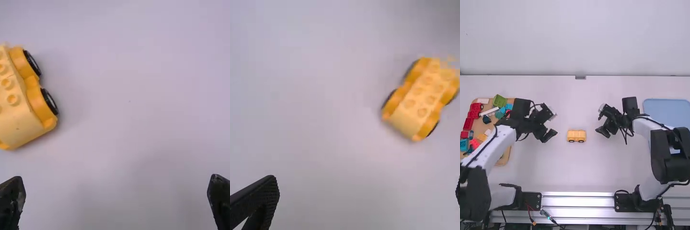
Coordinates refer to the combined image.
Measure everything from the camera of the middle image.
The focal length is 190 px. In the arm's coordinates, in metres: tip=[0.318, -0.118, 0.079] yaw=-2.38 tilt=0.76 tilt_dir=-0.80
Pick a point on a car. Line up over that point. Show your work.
Car: at (420, 98)
Where the gripper would land: (368, 179)
Gap right in the image: about 0.053 m
Gap up in the image: about 0.078 m
Image right, in the arm's axes = (cos(yaw), sin(yaw)) = (cos(-2.38), sin(-2.38)) = (-0.724, -0.690)
Image up, in the arm's axes = (-sin(yaw), cos(yaw)) = (0.690, -0.724)
Move = gap right * image right + gap up * image up = 0.053 * (-0.724, -0.690) + 0.078 * (0.690, -0.724) = (0.015, -0.093) m
Target = tip + move = (0.318, -0.118) + (0.015, -0.093) = (0.333, -0.211) m
Length of the move = sqrt(0.015^2 + (-0.093)^2) = 0.094 m
Already lined up (within 0.02 m)? 0.094 >= 0.02, so no
